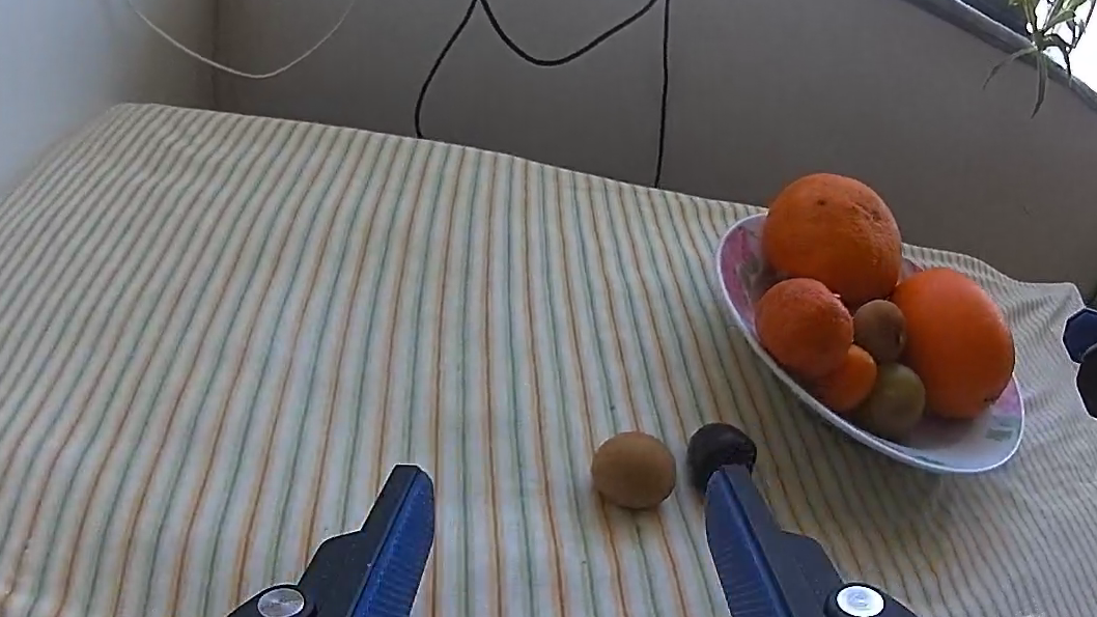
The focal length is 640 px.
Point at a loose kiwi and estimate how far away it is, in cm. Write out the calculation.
Location: (633, 469)
Edge pixels: (591, 470), (676, 470)
Span in the image = 676 − 591 = 85 px
Actual span ≈ 2.8 cm
Distance = focal length × actual span / span in the image = 640 × 2.8 / 85 = 21.1 cm
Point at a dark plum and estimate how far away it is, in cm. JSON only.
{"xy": [720, 449], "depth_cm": 21.1}
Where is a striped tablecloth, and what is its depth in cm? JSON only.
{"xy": [220, 352], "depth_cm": 20.6}
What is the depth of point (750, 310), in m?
0.274
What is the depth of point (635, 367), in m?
0.259
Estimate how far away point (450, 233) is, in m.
0.293
